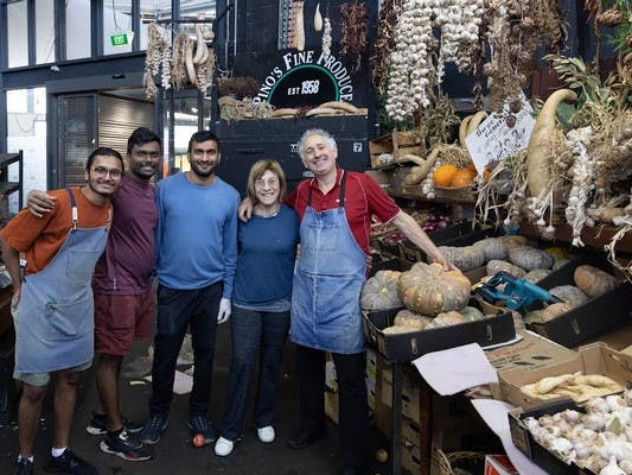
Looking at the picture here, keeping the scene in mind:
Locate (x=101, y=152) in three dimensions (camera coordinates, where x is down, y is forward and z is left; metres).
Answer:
(-0.44, 3.16, 1.10)

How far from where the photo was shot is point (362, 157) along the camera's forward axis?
6058 millimetres

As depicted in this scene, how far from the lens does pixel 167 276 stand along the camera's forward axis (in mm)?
3593

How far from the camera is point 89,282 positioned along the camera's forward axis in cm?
321

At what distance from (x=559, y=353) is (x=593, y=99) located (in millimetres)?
1340

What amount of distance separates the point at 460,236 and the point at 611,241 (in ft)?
5.61

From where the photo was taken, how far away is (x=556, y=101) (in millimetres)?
3204

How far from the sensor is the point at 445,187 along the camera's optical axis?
4499 millimetres

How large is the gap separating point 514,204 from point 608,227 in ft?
1.96

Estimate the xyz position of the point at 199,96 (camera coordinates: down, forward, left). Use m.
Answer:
(-2.13, 9.33, 1.76)

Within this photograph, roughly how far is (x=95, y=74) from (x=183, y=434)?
964 cm

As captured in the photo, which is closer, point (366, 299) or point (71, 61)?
point (366, 299)

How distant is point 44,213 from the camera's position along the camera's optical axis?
2968 millimetres

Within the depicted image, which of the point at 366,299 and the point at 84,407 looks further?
the point at 84,407

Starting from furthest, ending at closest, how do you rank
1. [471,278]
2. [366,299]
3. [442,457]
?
[471,278] > [366,299] > [442,457]

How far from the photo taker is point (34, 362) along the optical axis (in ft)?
10.1

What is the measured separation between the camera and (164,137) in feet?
31.9

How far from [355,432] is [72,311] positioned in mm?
1612

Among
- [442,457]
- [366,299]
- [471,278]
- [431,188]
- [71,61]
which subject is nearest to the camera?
[442,457]

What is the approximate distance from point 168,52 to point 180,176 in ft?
16.0

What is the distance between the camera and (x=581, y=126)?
3.14m

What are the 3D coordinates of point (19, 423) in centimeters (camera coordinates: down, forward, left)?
(98, 325, 157)

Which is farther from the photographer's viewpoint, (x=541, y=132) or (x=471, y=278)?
(x=471, y=278)
